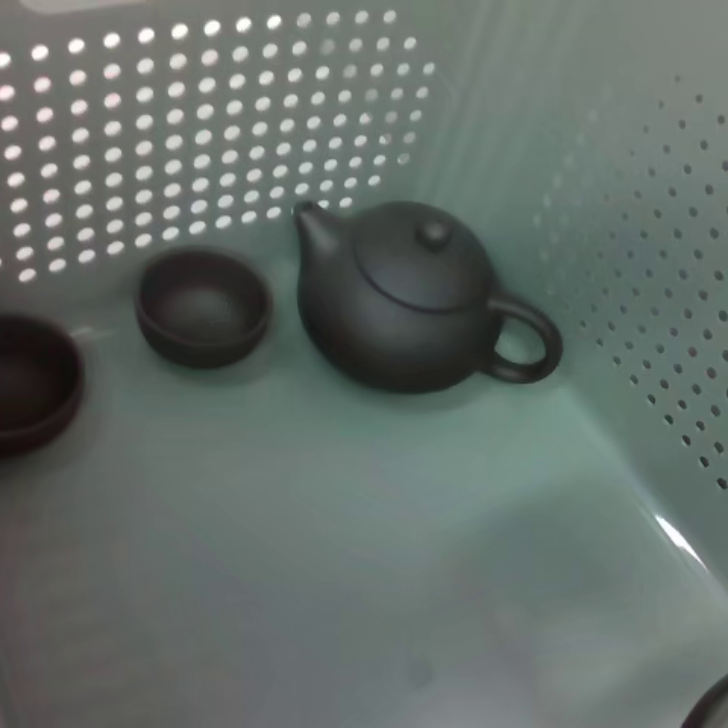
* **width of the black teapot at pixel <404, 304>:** 0.086 m
